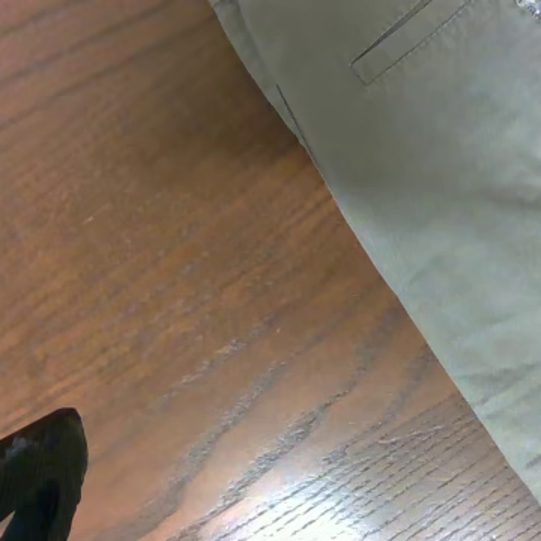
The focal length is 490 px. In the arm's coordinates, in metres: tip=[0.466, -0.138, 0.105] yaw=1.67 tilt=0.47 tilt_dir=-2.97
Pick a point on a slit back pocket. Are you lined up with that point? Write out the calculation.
Slit back pocket: pixel (417, 27)
Where the gripper would land: (330, 362)
Error right in the image ≈ 0.032 m
Error up in the image ≈ 0.132 m
Image right, in the arm's axes = (cos(yaw), sin(yaw)) = (cos(1.67), sin(1.67)) = (-0.099, 0.995)
Image up, in the arm's axes = (-sin(yaw), cos(yaw)) = (-0.995, -0.099)
Move = error right × image right + error up × image up = 0.032 × (-0.099, 0.995) + 0.132 × (-0.995, -0.099) = (-0.135, 0.019) m
Goal = tip + move = (0.466, -0.138) + (-0.135, 0.019) = (0.331, -0.119) m
Length of the move = √((-0.135)² + 0.019²) = 0.136 m
Lined up (within 0.02 m)? 0.136 ≥ 0.02, so no
